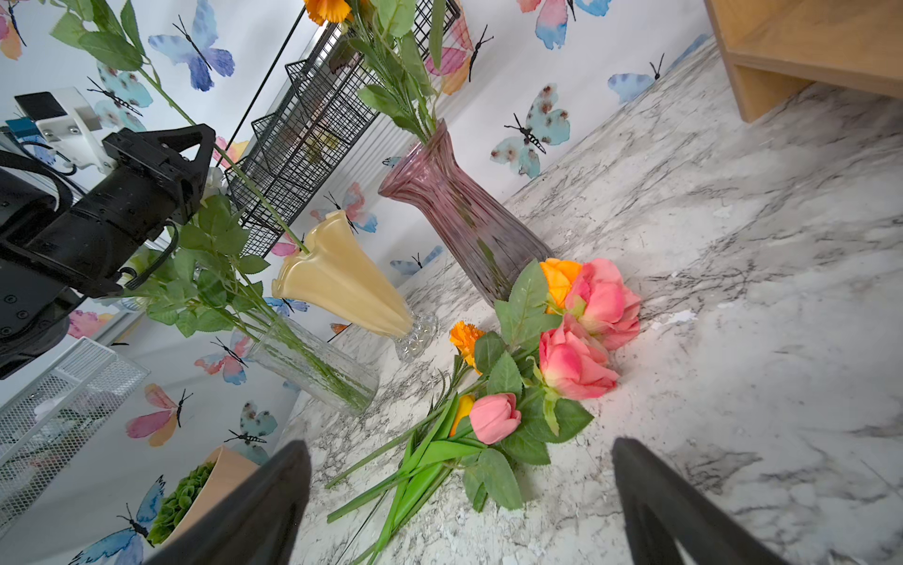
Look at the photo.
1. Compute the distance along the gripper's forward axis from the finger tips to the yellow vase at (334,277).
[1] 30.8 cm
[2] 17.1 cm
1
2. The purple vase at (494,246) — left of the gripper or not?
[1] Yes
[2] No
2
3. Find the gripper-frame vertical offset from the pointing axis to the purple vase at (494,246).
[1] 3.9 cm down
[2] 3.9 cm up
1
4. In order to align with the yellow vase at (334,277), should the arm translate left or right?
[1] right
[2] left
2
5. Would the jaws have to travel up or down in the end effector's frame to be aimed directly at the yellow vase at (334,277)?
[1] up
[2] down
2
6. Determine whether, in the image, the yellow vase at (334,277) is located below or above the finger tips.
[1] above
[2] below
1
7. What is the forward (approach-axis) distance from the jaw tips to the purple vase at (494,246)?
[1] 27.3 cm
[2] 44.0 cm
1
